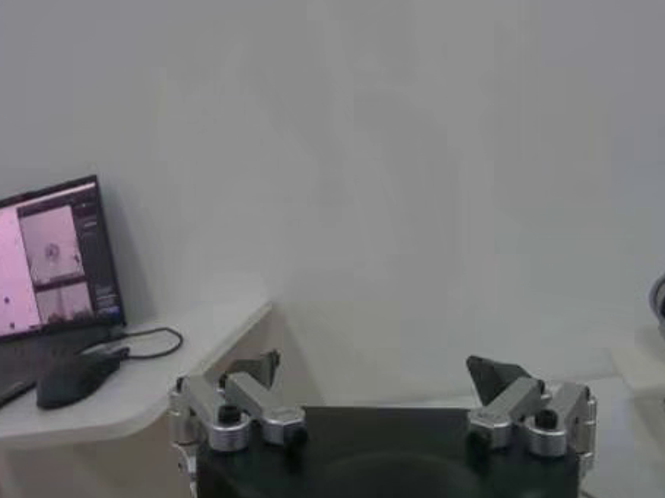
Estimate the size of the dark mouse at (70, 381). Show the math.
True size ≈ 11.7 cm
Endpoints: (37, 398), (127, 353)
Apparent size = √((127 − 37)² + (398 − 353)²) = 101 px
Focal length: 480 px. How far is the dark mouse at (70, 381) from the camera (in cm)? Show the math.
Depth = focal length × true size ÷ apparent size = 480 × 11.7 ÷ 101 = 55.6 cm
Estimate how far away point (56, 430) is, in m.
0.460
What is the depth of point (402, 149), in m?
0.698
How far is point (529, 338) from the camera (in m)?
0.703
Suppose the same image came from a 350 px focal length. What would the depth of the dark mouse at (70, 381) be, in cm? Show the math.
Depth = focal length × true size ÷ apparent size = 350 × 11.7 ÷ 101 = 40.5 cm
